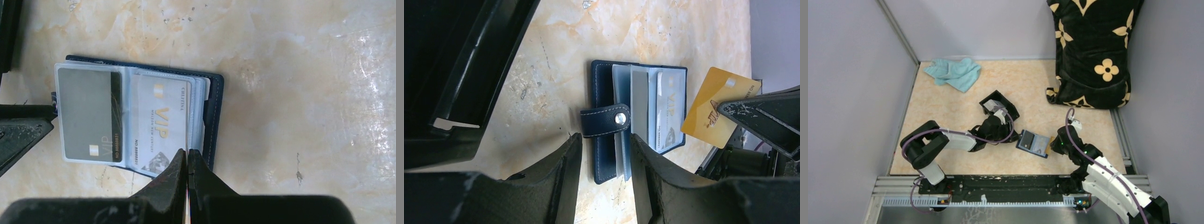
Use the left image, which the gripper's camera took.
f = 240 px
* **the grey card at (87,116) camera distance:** 21.1 cm
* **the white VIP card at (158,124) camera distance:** 19.5 cm
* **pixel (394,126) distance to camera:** 14.2 cm
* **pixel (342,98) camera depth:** 15.0 cm
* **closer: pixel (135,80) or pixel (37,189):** pixel (135,80)
